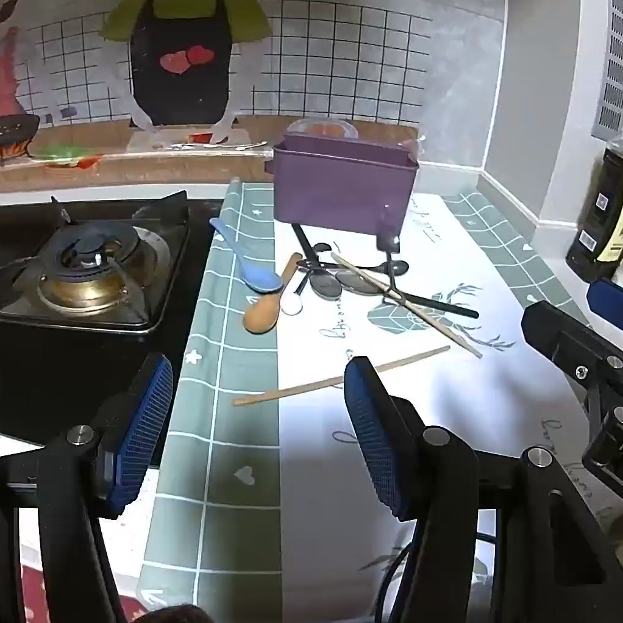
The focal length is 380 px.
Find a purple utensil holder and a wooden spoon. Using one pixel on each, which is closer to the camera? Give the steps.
Purple utensil holder: pixel (331, 182), depth ≈ 46.4 cm
Wooden spoon: pixel (259, 317), depth ≈ 34.9 cm
Depths: 34.9 < 46.4
Closer: wooden spoon
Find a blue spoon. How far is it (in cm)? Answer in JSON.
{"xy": [259, 278], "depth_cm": 39.0}
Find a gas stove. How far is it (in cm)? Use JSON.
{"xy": [39, 309], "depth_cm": 34.4}
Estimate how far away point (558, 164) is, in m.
0.39
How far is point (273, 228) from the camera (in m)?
0.50
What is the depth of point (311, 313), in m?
0.36
